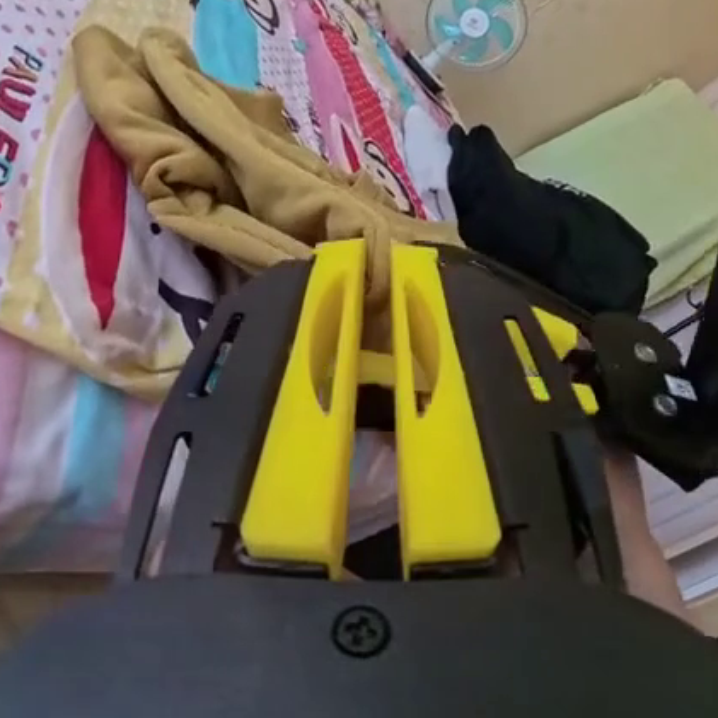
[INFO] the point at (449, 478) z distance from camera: 8 cm
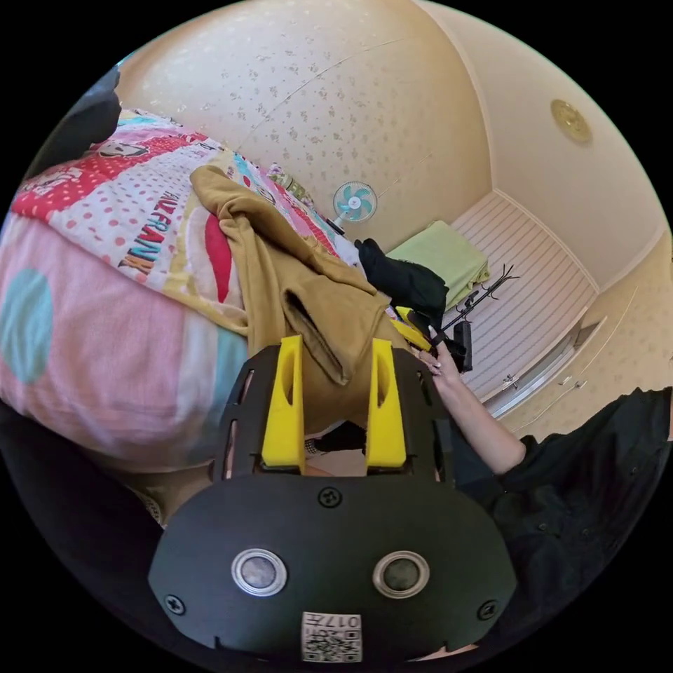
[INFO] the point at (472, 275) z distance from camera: 197 cm
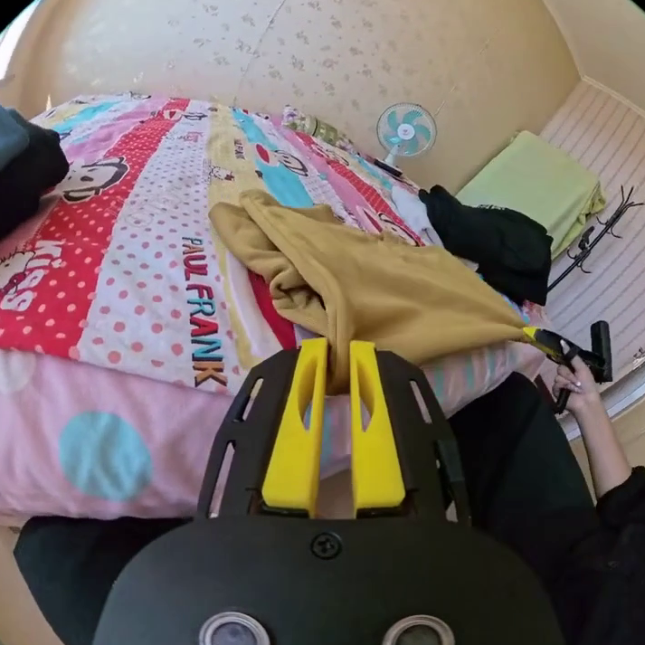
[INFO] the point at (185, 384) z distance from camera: 18 cm
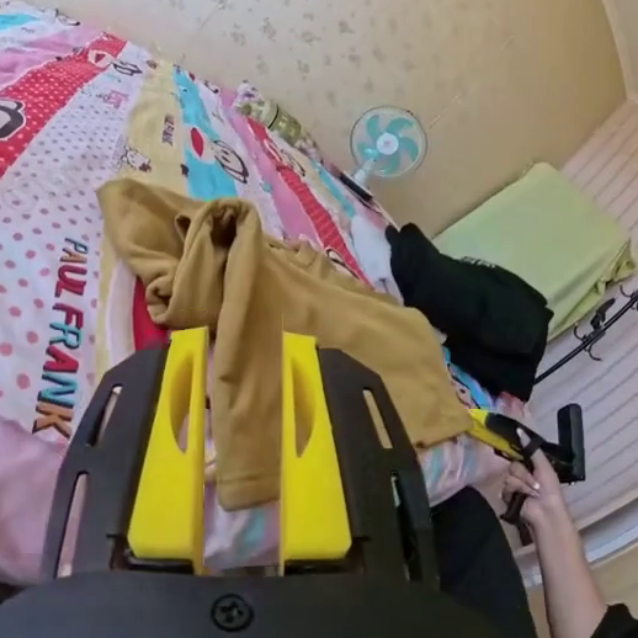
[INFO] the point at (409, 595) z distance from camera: 5 cm
